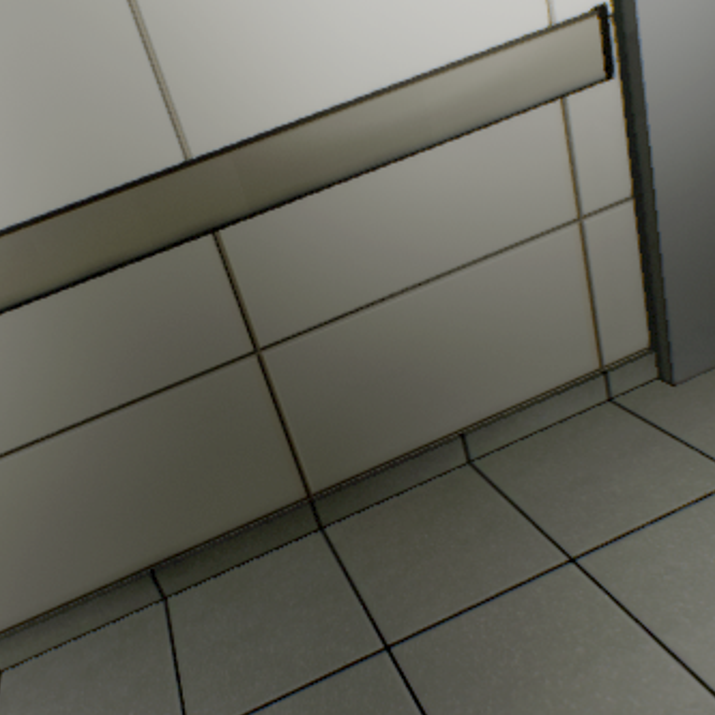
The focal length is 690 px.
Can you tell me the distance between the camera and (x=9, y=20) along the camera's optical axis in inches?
53.2

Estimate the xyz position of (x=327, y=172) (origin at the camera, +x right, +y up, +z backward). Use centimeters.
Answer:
(-8, 46, -168)

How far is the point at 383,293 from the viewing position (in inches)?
75.2

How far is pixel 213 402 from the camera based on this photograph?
1836 mm

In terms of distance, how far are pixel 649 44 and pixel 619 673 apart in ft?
4.90

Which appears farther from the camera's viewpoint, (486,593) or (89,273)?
(486,593)

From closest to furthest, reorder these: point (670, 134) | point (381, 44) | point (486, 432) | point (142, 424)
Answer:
point (381, 44), point (142, 424), point (670, 134), point (486, 432)

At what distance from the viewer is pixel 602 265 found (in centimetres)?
214

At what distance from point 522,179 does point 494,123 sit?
0.21m

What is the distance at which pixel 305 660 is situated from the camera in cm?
168

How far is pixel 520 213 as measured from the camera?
6.50ft

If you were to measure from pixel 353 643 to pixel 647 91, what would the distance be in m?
1.59

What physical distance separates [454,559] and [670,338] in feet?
3.18

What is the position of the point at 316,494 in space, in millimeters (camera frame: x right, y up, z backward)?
(-134, -405, -2061)

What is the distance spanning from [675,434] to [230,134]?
1.49 meters

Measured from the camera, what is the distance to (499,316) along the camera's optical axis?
6.81 feet

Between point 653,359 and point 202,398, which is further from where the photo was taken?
point 653,359

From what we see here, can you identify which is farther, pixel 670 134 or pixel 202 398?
pixel 670 134

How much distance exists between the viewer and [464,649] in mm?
1623

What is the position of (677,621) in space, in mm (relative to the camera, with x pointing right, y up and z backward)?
(658, -552, -1579)

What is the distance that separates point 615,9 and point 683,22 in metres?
0.17

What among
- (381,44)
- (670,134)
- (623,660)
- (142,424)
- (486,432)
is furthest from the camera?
(486,432)

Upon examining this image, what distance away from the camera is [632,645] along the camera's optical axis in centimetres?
155
